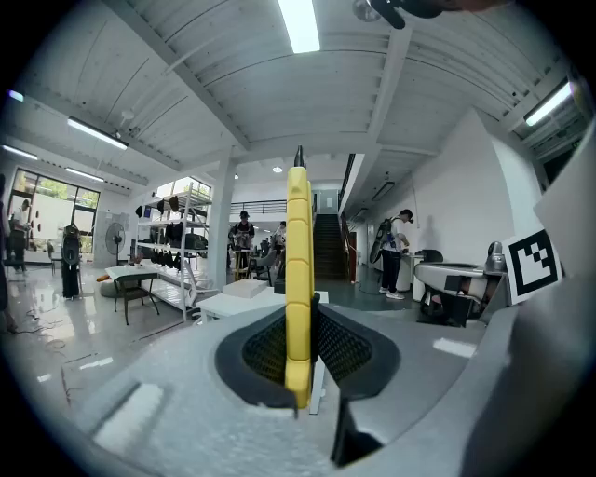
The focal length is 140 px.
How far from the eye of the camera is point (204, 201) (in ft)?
7.20

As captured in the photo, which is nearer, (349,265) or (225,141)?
(225,141)

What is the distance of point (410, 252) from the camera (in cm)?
274.4

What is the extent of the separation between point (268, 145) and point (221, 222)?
4.766 feet

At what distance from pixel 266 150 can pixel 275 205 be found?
4891mm

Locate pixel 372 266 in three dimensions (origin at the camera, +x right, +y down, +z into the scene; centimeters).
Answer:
(286.5, 129.4, 519.5)

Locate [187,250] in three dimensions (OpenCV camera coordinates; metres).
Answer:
(-1.612, 0.224, 1.701)

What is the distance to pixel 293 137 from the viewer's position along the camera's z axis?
195.8 cm

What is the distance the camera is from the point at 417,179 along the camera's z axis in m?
2.34

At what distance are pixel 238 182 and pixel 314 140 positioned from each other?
693.2 centimetres

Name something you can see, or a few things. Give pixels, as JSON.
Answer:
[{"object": "knife", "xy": [296, 279]}]

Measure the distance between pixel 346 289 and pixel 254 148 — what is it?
3.21 meters

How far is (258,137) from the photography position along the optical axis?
2005mm

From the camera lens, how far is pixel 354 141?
177.5cm

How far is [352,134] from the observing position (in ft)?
5.86

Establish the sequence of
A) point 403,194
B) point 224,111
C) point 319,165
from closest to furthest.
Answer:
1. point 224,111
2. point 403,194
3. point 319,165

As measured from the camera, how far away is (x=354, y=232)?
3496 mm

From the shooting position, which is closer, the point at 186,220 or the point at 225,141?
the point at 186,220
